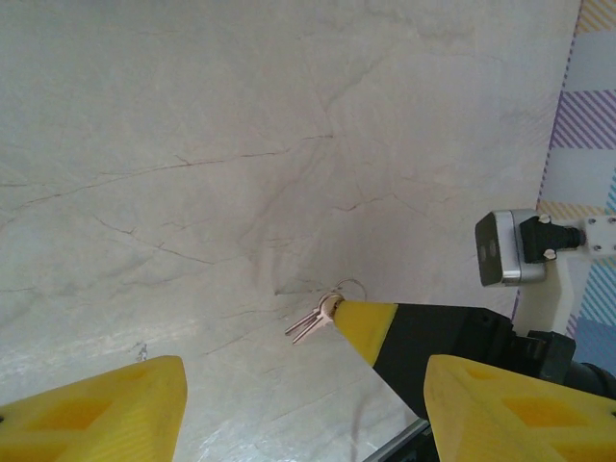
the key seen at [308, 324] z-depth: 24.3 centimetres
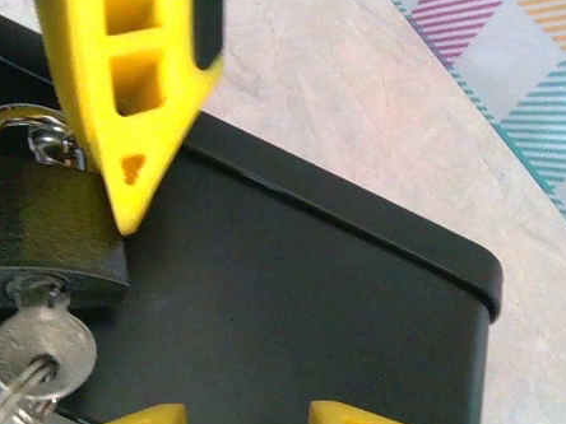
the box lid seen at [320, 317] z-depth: 12.0 centimetres
